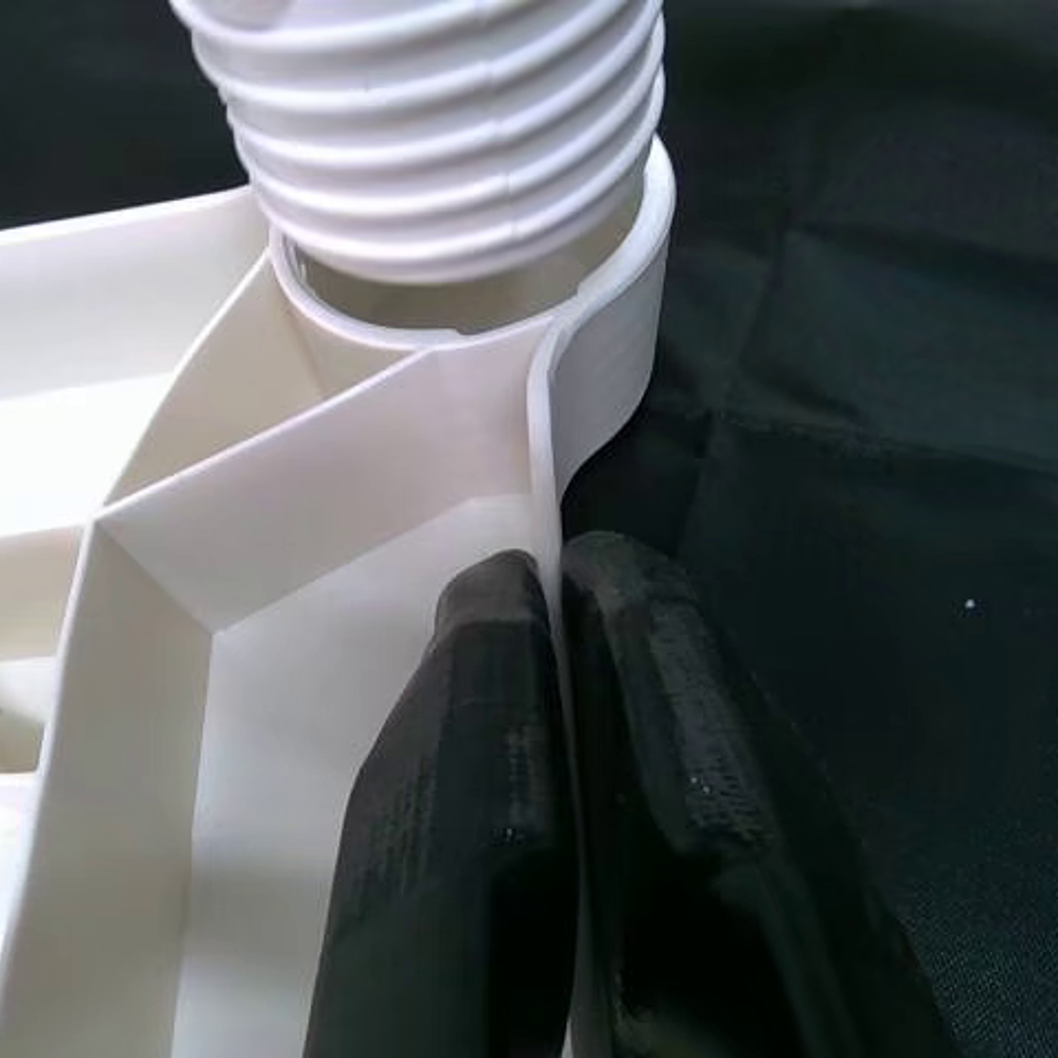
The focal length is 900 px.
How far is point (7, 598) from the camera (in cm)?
13.1
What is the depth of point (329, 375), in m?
0.127
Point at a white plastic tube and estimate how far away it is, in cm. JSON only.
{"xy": [441, 142], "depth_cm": 8.2}
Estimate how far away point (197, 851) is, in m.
0.121
